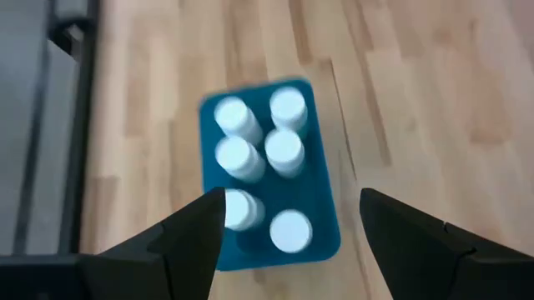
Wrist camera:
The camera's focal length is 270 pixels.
Query: Tell me the width of the cap at pixel (289, 229) in the real world. [centimeters] Number only.
Result: 3.7
Query: please estimate depth for the small white pill bottle at pixel (284, 147)
[centimeters] Number only.
Result: 26.4
Query: Give me the range from the camera to the cap at pixel (289, 229). [centimeters] Number only.
Result: 24.1
Query: Straight-line distance, the small white pill bottle at pixel (284, 147) to the cap at pixel (289, 229)? [centimeters] Number only.
Result: 7.8
